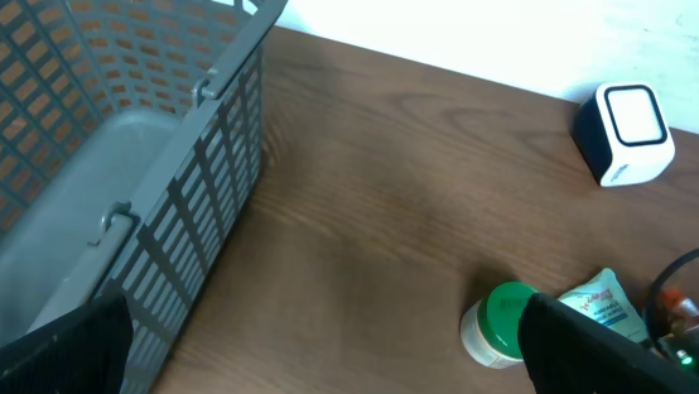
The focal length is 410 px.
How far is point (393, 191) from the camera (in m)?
0.543
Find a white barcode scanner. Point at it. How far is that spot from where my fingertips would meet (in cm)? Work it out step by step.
Where the fingertips would meet: at (318, 316), depth ≈ 9.5 cm
White barcode scanner: at (620, 131), depth ≈ 52.1 cm
Ahead = object depth - fingertip depth = 52.1 - 9.5 = 42.6 cm
Right of the fingertips ≈ 38.3 cm
Down from the fingertips ≈ -8.4 cm
Total distance = sqrt(ahead^2 + right^2 + down^2) = sqrt(42.6^2 + 38.3^2 + (-8.4)^2) = 57.9 cm
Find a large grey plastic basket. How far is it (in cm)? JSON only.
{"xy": [87, 42], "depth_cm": 45.6}
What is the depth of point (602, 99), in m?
0.531
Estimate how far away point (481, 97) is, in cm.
64.1
